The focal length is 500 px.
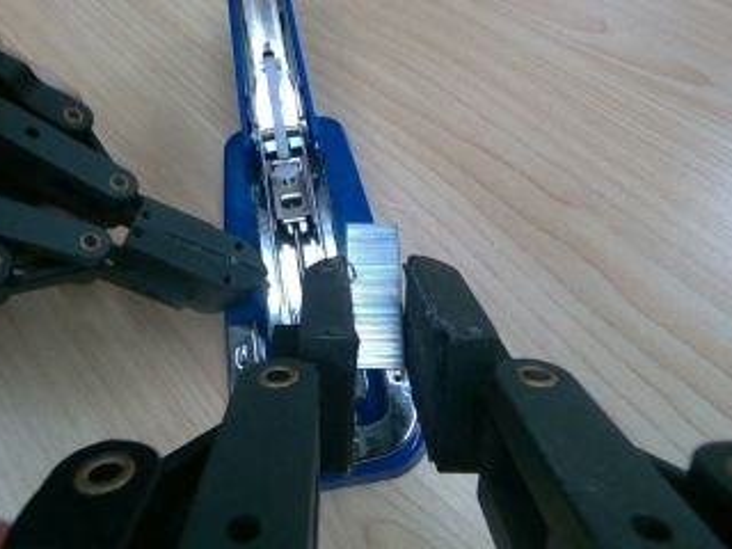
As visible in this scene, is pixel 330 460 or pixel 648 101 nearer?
pixel 330 460

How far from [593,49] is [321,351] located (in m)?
0.224

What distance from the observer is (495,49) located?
0.231m

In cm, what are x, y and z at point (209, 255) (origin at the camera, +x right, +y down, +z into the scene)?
(-4.3, -0.5, 13.5)

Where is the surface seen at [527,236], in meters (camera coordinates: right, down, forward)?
(0.058, -0.014, 0.185)

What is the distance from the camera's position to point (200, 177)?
0.649ft

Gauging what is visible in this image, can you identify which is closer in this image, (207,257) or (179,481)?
(179,481)

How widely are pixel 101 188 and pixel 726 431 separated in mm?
191

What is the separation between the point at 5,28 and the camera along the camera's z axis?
24.2 centimetres

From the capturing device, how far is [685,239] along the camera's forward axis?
184mm

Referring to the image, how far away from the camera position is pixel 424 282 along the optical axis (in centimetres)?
8.7

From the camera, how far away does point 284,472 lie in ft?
0.173

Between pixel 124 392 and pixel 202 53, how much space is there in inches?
6.37

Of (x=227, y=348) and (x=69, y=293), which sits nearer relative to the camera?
(x=227, y=348)

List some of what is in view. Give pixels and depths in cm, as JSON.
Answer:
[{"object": "stapler", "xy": [282, 184], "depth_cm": 15.7}]

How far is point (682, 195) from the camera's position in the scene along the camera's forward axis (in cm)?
19.3

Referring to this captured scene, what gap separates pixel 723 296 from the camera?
0.571 ft

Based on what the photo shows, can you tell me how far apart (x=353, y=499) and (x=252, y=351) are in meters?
0.052
